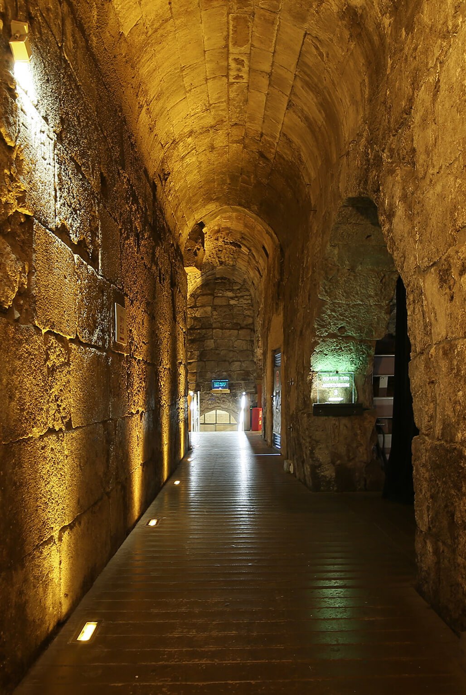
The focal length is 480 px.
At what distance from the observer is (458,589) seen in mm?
2145

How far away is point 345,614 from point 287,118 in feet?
14.4

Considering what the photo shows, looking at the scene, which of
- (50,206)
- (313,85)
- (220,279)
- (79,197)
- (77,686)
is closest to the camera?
(77,686)

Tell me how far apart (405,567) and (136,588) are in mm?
1641

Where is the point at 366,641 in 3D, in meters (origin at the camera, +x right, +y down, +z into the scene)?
(0.60, 1.32, 2.16)

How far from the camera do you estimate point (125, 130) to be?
148 inches

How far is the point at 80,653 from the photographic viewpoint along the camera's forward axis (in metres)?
2.05

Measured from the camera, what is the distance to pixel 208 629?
89.4 inches

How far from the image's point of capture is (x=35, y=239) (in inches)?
79.0

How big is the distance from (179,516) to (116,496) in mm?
1066

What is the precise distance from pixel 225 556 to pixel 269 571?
40 cm

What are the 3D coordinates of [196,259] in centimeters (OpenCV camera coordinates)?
(-64, -155, 852)

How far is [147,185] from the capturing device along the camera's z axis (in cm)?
474

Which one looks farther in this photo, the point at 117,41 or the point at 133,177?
the point at 133,177

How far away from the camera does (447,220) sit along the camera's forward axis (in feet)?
6.88

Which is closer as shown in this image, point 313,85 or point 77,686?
point 77,686

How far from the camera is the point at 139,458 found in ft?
13.7

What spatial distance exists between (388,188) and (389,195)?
46mm

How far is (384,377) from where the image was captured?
5.91 metres

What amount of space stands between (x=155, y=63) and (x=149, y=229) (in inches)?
60.8

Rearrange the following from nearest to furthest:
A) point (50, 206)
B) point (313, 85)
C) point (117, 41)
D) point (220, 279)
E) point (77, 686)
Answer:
point (77, 686), point (50, 206), point (117, 41), point (313, 85), point (220, 279)

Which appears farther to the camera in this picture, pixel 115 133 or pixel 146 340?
pixel 146 340

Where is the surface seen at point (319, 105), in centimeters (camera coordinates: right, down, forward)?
(75, -210, 418)
